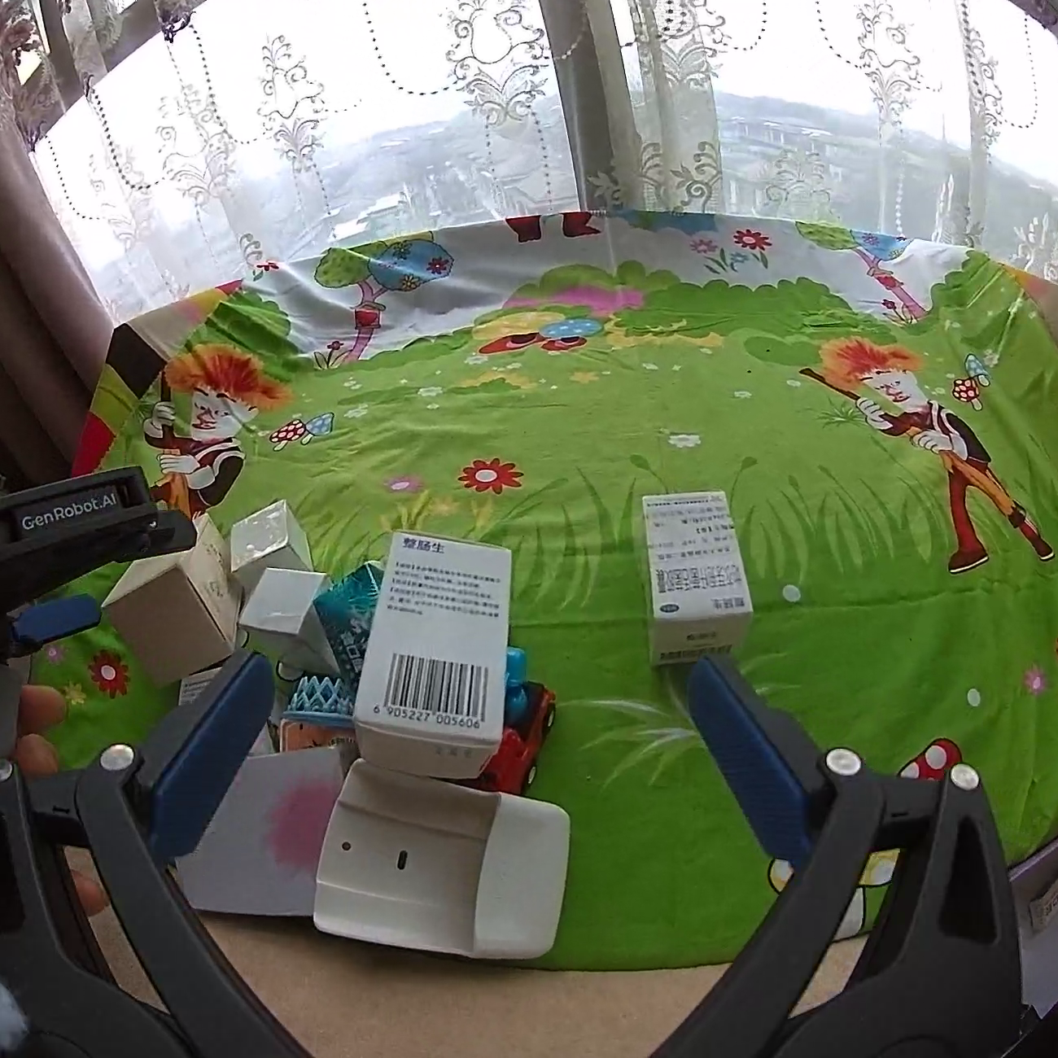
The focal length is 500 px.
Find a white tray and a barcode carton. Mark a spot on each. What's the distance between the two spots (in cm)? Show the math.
White tray: at (443, 872), depth ≈ 14.1 cm
Barcode carton: at (435, 644), depth ≈ 13.5 cm
Offset in the image plane ≈ 9.0 cm
Depth offset = 14.1 − 13.5 = 0.6 cm
Distance = √(offset in the image plane² + depth offset²) = √(9.0² + 0.6²) = 9.0 cm
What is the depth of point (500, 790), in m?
0.162
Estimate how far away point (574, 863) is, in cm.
15.3
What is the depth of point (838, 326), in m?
0.365
